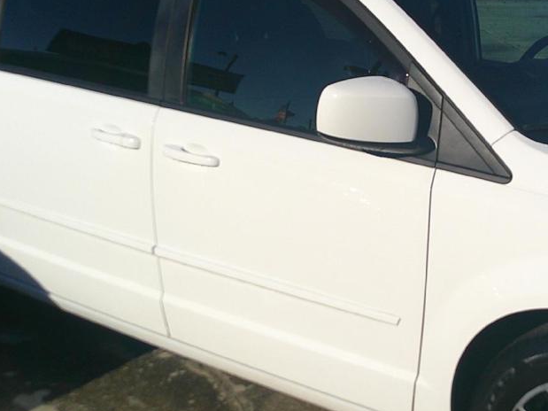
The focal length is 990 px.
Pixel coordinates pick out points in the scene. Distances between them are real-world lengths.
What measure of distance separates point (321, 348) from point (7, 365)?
1.83 m

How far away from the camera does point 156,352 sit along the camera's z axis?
4.56 metres

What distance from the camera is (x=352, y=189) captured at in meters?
2.99

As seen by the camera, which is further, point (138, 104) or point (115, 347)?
point (115, 347)

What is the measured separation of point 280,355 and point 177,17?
1236mm

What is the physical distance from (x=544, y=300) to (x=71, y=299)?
84.1 inches

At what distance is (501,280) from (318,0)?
1132 mm

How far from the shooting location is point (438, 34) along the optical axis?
3.04m

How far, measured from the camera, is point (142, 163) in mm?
3570

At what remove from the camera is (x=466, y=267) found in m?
2.78

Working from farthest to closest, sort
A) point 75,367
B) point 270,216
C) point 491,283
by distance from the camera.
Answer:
1. point 75,367
2. point 270,216
3. point 491,283

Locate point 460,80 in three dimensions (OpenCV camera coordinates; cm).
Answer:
(55, -37, 289)

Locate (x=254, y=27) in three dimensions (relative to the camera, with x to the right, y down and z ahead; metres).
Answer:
(-0.06, -0.60, 3.37)

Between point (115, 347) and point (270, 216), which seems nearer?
point (270, 216)

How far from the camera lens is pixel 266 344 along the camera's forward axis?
336cm

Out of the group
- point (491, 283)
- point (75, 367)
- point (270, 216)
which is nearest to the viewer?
point (491, 283)

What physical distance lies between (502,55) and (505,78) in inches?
17.8

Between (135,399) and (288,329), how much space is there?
1088 millimetres

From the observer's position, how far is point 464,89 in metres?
2.86

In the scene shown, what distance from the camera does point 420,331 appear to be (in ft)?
9.64

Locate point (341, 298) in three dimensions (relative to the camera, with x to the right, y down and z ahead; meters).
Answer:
(0.21, 0.29, 3.09)

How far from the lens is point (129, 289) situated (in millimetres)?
3779

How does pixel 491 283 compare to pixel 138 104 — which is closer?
pixel 491 283
